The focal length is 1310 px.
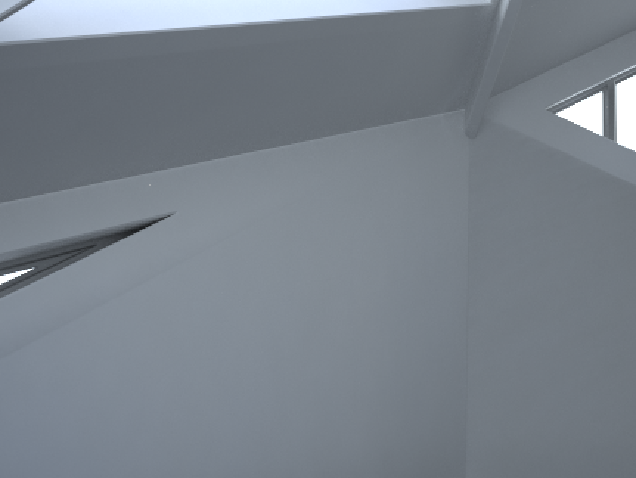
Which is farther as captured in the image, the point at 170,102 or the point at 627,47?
the point at 627,47

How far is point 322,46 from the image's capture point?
49.1ft

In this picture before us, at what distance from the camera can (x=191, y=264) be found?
565 inches

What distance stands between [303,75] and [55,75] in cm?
382

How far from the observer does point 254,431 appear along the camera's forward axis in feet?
49.2

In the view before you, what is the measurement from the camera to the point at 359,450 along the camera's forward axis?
16559mm

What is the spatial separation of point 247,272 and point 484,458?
550 cm

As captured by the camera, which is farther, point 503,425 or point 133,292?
point 503,425

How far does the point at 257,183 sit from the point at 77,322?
10.7 ft

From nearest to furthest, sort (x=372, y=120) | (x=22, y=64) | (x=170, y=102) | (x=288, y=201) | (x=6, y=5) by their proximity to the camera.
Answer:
(x=6, y=5) < (x=22, y=64) < (x=170, y=102) < (x=288, y=201) < (x=372, y=120)

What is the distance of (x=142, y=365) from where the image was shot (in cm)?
1368

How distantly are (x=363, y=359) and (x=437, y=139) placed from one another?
3.58 meters

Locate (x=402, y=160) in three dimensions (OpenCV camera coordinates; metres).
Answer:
(1.14, -1.07, 17.71)

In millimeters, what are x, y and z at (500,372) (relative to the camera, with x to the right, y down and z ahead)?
(2648, 1934, 18810)

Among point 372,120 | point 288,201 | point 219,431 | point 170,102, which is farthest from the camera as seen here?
point 372,120

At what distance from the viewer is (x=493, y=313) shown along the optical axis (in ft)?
62.0

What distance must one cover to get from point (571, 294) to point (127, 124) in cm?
832

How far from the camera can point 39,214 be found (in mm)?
13073

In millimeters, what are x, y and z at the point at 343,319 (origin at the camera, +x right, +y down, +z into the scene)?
(321, 1007, 16450)

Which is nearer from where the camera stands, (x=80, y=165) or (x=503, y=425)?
(x=80, y=165)

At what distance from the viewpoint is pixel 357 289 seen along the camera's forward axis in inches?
659

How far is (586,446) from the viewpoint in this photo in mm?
18892

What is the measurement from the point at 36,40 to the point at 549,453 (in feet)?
34.3
